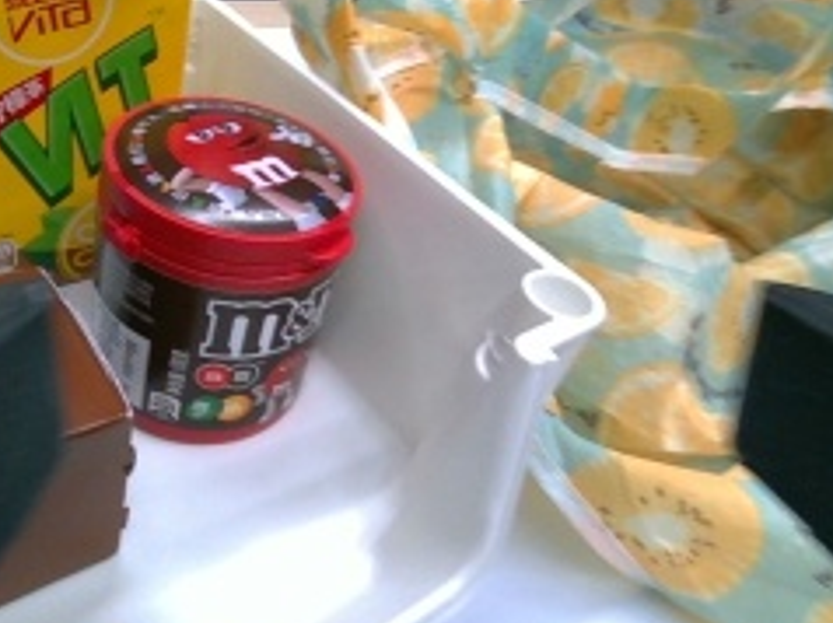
[request] A card covers exactly one half of the image, left or right. Which half must it be if the red-lidded jar is hidden?
[reply] left
[request] If the image were rotated by four quarter turns, would the red-lidded jar sit on the left or right?
[reply] left
